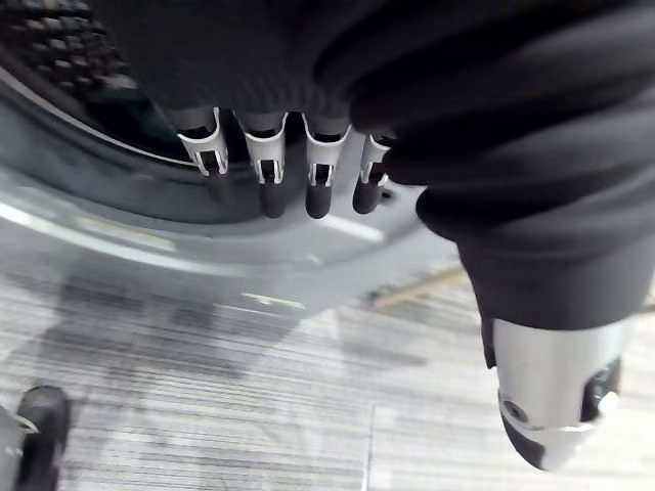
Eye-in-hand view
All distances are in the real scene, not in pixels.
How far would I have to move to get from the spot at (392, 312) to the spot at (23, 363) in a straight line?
Approx. 645 millimeters
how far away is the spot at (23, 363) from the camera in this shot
Approx. 451 millimeters
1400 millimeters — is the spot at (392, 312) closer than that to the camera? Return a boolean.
True
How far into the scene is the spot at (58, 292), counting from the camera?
Approx. 493 millimeters
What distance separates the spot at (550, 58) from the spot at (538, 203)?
Approx. 31 millimeters
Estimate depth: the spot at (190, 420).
Approx. 505 millimeters
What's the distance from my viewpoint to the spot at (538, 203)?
Approx. 67 millimeters
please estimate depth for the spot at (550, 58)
Approx. 45 millimeters
